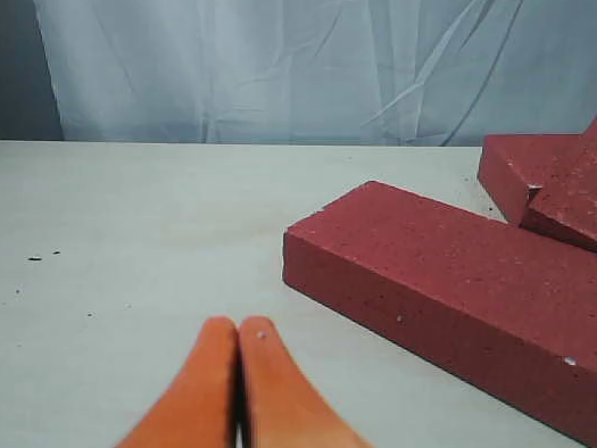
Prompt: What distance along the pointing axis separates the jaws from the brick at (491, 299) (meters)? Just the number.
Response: 0.210

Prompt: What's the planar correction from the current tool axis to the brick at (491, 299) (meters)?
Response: 0.161 to the right, then 0.103 down

